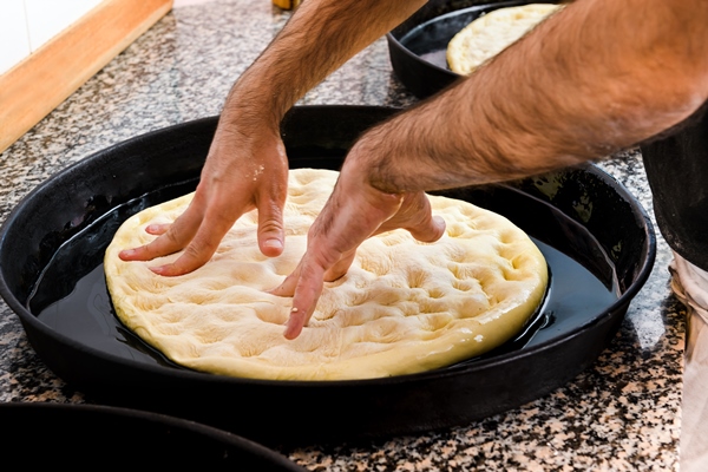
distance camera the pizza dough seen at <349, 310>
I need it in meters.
1.020 metres, roughly.
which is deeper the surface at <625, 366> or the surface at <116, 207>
It would be the surface at <116, 207>.
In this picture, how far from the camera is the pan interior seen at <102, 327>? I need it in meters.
Approximately 1.029 metres.
